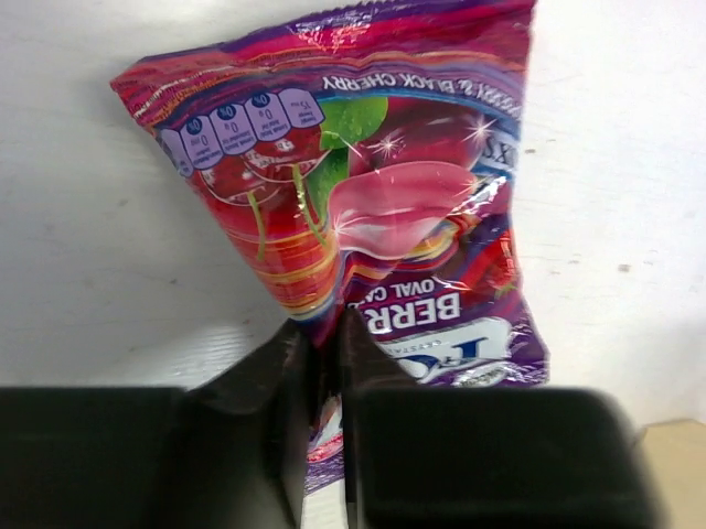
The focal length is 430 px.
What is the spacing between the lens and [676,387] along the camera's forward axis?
1.240ft

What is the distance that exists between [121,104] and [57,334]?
2.79 inches

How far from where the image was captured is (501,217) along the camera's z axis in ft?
0.464

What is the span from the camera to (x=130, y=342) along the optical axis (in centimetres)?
14.0

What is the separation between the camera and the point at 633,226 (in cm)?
27.0

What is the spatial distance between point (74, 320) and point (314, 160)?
90 mm

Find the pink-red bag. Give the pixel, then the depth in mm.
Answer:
(364, 187), 114 mm

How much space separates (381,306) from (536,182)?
12.7 centimetres

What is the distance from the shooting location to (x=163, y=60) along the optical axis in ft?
0.386

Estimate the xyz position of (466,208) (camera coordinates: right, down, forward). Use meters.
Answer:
(0.037, -0.018, 0.131)

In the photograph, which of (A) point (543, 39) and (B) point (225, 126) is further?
(A) point (543, 39)

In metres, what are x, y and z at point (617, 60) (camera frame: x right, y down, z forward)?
(0.139, -0.106, 0.218)

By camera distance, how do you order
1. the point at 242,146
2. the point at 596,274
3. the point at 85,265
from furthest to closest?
the point at 596,274 → the point at 85,265 → the point at 242,146

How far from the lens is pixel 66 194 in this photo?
12.0 cm

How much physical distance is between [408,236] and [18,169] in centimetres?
10.7

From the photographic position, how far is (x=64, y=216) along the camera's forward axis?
0.122 metres

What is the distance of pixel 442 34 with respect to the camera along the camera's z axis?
0.405 ft

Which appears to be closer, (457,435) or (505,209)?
(457,435)
